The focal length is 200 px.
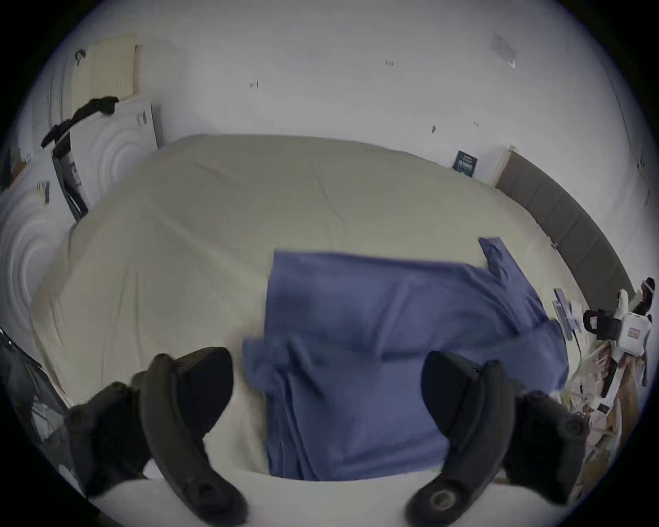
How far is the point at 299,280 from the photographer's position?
0.258 metres

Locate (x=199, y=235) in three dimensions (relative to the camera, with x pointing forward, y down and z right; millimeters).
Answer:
(283, -49, -222)

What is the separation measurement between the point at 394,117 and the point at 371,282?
0.987 m

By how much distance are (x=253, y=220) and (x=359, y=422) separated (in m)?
0.339

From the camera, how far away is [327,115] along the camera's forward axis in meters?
0.795

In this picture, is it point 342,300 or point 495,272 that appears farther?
point 495,272

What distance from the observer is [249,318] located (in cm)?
21.4

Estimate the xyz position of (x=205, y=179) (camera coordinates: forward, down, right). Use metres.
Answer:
(0.407, -0.221, -0.322)

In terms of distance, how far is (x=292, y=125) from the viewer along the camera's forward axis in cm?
82.4

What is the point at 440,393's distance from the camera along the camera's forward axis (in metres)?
0.068

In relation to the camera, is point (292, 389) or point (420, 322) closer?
point (292, 389)

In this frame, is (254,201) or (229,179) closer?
(254,201)

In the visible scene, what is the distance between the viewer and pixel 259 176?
437 millimetres

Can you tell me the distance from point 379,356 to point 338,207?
0.947 feet

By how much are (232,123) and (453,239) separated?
3.717 ft

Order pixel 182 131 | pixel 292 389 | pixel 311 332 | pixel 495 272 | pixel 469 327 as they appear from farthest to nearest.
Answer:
pixel 182 131 > pixel 495 272 > pixel 469 327 > pixel 311 332 > pixel 292 389

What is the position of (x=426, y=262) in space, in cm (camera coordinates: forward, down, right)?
(31.3, -0.4, 16.8)

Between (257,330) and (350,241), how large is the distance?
20.1 cm

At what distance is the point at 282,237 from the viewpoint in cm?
30.5

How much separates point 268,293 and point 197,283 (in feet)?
0.350

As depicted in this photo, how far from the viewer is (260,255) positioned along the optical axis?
0.907ft

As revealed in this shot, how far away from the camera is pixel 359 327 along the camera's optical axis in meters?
0.227

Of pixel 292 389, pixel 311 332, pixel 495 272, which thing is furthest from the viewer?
pixel 495 272
